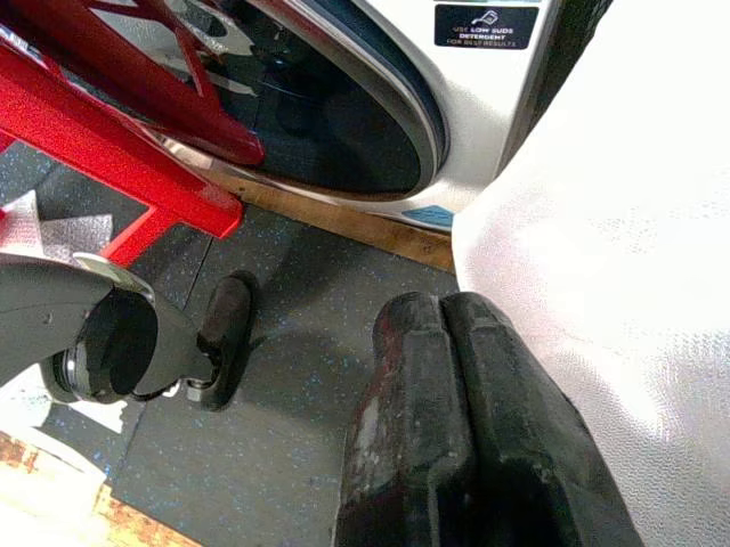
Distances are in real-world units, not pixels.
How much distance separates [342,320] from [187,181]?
274 millimetres

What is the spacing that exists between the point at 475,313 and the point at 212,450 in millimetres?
668

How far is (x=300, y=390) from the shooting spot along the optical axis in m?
0.639

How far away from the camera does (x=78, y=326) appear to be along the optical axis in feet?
0.947

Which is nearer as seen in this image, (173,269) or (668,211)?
(668,211)

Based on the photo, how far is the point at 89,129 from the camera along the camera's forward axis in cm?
42.5

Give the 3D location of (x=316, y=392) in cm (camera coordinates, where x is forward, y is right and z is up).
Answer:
(63.3, -7.1, -16.4)

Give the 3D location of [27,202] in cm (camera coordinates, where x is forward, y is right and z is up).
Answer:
(75.2, -56.0, 11.8)

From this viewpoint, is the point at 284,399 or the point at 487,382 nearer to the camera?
the point at 487,382

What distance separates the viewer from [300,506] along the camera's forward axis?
0.607 m

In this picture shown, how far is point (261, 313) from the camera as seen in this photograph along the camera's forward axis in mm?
671

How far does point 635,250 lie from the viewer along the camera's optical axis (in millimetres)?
127

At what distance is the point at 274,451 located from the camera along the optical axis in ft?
2.065

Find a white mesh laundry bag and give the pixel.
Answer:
(617, 228)

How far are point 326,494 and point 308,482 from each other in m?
0.029

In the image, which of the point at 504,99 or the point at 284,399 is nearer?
the point at 504,99

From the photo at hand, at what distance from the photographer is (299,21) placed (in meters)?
0.205

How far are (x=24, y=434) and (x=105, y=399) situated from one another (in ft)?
1.762
